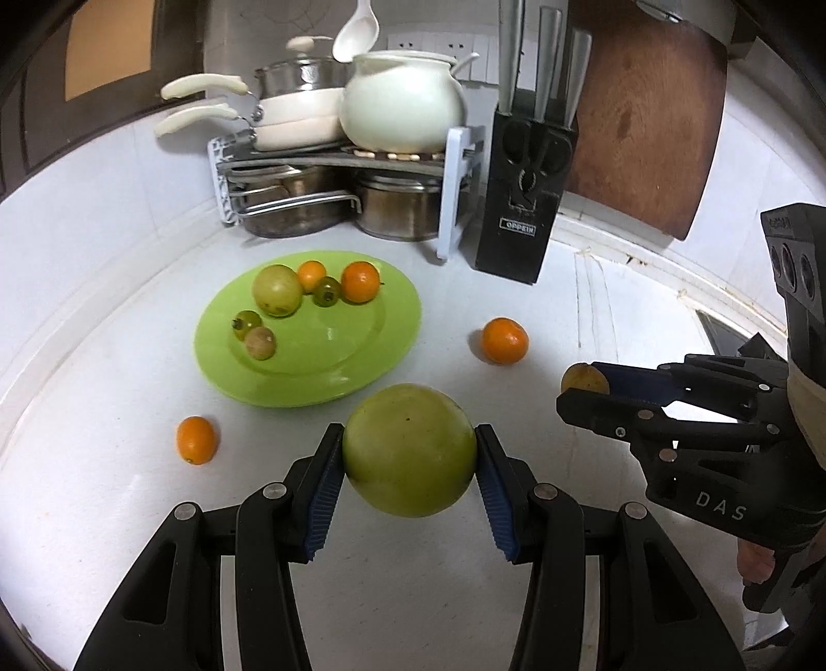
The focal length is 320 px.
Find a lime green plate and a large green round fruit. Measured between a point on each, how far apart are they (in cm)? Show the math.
Lime green plate: at (331, 352), depth: about 26.7 cm
Large green round fruit: at (408, 450), depth: about 9.0 cm
Offset in the image plane: about 7.2 cm
Depth offset = 26.7 - 9.0 = 17.7 cm
Distance = sqrt(offset in the image plane^2 + depth offset^2) = sqrt(7.2^2 + 17.7^2) = 19.1 cm
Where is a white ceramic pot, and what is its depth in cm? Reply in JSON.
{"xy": [402, 101], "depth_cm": 25.5}
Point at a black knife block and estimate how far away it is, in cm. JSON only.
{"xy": [531, 155], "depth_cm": 25.4}
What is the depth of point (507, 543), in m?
0.069
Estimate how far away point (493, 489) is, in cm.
8.7
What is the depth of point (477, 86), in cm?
36.0
